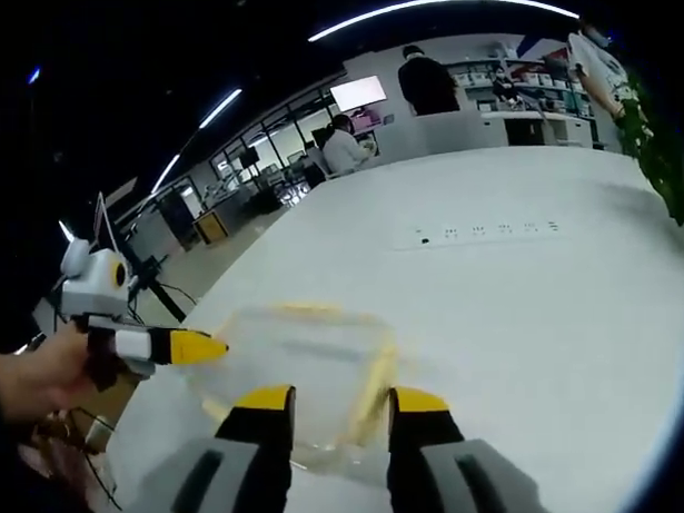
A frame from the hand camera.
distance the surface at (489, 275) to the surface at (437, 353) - 0.115 metres
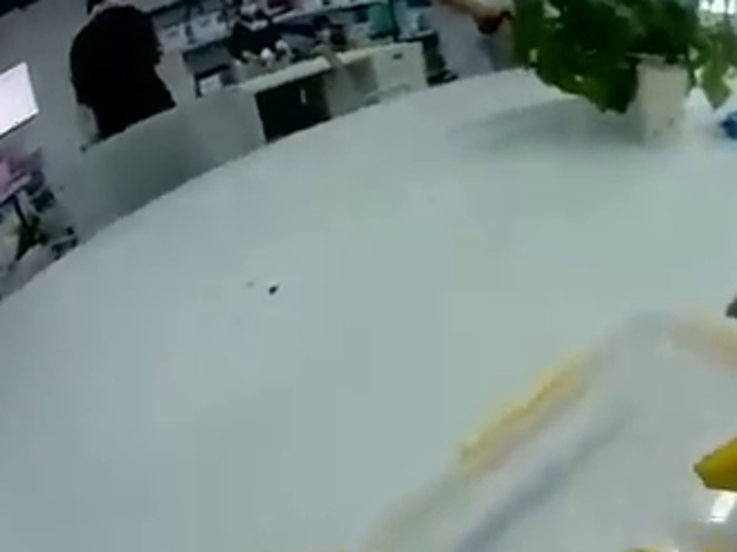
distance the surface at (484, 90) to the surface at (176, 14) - 4.195 metres
